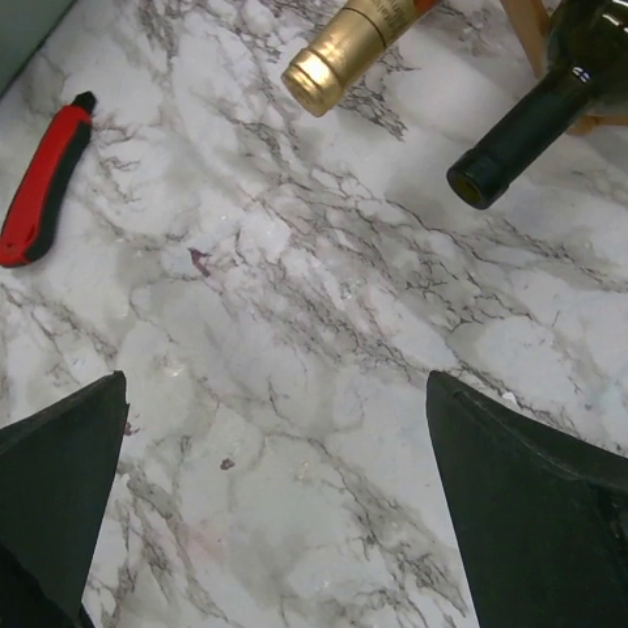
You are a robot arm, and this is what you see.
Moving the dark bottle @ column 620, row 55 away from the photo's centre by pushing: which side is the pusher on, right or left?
Left

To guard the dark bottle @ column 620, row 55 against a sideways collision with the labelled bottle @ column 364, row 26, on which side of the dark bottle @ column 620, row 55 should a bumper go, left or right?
Left

